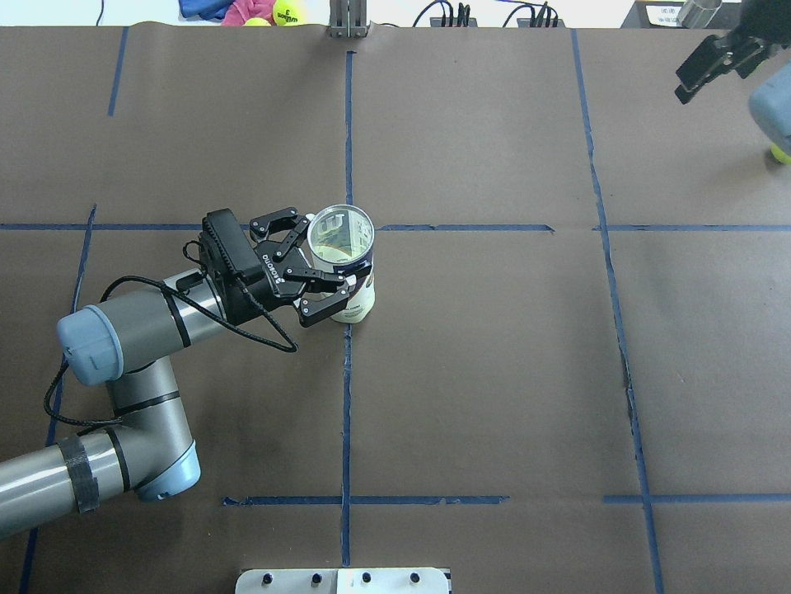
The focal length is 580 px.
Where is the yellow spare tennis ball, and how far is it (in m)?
(285, 12), 1.123 m
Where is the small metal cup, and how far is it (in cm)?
(693, 13), 107.5 cm
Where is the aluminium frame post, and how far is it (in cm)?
(347, 17), 98.8 cm
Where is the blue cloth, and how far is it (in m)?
(208, 10), 1.173 m
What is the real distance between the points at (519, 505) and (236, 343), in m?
0.444
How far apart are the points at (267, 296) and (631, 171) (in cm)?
65.8
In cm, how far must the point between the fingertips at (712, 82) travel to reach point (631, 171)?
21.8
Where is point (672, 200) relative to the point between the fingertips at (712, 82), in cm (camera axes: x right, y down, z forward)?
5.5, 11.5, 19.5
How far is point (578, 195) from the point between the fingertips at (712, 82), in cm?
24.3
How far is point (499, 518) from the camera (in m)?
0.751
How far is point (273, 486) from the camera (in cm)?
76.2
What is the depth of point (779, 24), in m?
0.590
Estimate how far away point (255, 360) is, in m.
0.824
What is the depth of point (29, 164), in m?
0.934
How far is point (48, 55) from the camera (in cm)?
101.9
